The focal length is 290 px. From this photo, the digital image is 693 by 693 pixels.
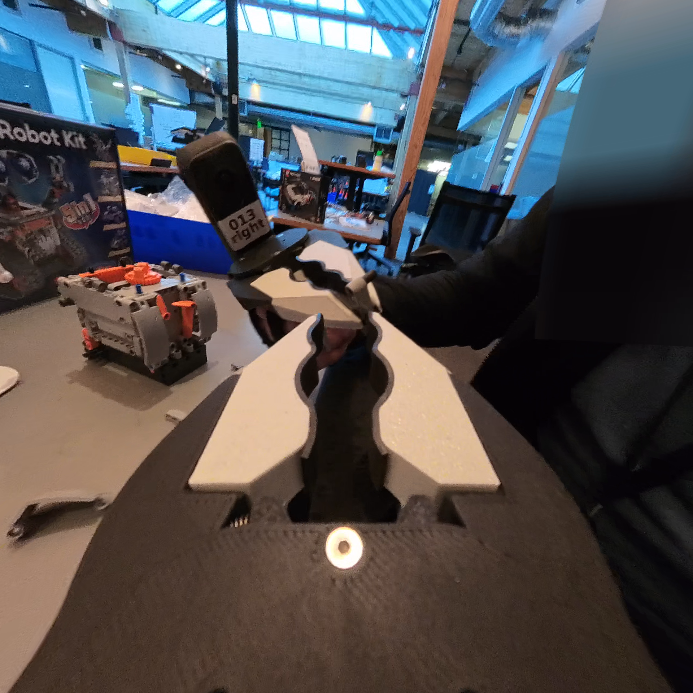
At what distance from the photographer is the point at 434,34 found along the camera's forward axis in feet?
9.481

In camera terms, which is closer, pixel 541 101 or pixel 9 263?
pixel 9 263

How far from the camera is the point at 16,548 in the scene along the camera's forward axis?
0.557 ft

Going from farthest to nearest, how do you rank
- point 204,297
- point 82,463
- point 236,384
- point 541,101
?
point 541,101 → point 204,297 → point 82,463 → point 236,384

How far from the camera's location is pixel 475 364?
44.5 cm

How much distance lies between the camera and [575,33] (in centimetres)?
280.8

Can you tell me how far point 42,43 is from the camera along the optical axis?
4872mm

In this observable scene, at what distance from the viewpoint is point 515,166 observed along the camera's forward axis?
3.498 meters

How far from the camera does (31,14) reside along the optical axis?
4784 millimetres

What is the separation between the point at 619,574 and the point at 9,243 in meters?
0.692

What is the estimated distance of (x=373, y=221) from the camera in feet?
7.402

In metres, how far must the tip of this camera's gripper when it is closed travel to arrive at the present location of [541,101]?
4.540

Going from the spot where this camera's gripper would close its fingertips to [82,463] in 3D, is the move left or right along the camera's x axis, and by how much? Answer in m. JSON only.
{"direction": "left", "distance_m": 0.200}

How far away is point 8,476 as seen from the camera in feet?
0.666

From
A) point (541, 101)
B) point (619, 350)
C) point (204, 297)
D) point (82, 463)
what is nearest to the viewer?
point (82, 463)

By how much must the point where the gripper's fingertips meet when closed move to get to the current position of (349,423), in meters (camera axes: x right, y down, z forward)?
(0.003, 0.088, 0.125)

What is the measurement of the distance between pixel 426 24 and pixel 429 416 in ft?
20.389

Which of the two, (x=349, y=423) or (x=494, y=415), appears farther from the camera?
(x=349, y=423)

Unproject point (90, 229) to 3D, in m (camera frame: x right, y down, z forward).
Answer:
(-0.392, -0.179, 0.444)

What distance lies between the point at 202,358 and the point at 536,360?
364 mm

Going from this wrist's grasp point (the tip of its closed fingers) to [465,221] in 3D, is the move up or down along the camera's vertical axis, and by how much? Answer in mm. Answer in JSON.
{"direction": "up", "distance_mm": 767}

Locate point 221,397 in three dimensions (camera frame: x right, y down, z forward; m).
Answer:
(-0.037, 0.015, 0.086)

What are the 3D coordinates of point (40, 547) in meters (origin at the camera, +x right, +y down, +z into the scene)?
(-0.181, 0.119, 0.172)

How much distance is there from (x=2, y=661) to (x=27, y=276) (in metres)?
0.431

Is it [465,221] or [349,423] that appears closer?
[349,423]

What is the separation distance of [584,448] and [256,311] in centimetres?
30.9
